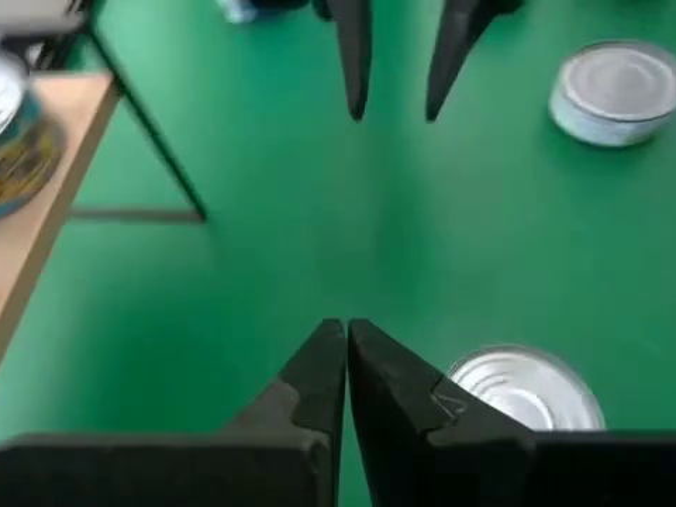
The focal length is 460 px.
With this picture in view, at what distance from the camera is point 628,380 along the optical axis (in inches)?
11.06

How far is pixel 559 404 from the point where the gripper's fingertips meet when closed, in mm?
193

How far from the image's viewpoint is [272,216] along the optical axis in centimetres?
36.5

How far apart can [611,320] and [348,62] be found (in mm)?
231

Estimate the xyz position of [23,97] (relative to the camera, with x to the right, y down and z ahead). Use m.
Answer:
(-0.142, -0.070, 0.195)

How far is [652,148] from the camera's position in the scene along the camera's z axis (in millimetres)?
358

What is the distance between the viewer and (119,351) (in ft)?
1.057

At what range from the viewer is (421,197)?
359 mm

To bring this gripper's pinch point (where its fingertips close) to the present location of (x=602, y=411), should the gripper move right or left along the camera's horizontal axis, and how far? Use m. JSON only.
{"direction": "right", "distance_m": 0.151}

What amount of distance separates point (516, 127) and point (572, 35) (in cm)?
12.2

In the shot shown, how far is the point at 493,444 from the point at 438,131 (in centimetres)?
37.2

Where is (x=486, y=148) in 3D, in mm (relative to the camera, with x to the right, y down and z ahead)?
(118, -84, 374)

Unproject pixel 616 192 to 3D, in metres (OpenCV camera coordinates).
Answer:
(0.200, -0.044, 0.343)

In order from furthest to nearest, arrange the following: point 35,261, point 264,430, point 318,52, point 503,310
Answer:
point 318,52, point 503,310, point 35,261, point 264,430

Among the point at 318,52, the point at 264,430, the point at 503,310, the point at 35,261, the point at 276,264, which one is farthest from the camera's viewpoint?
the point at 318,52

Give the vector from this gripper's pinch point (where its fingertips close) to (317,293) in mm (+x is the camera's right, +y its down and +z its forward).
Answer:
(-17, 9, 219)

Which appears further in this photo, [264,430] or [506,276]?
[506,276]

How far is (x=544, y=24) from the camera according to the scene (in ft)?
1.427

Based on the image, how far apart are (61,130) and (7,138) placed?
37 mm

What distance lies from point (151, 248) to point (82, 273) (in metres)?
0.060

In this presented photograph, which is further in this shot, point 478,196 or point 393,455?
point 478,196

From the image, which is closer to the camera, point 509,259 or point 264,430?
point 264,430

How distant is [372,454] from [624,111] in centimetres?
35.4

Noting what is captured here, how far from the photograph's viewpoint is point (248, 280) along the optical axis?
1.112 feet

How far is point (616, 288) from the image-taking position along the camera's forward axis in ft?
1.014

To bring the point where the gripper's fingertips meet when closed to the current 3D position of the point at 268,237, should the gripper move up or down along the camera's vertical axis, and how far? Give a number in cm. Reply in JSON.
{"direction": "up", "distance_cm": 3.3}

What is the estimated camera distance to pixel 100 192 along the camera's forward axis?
0.398 meters
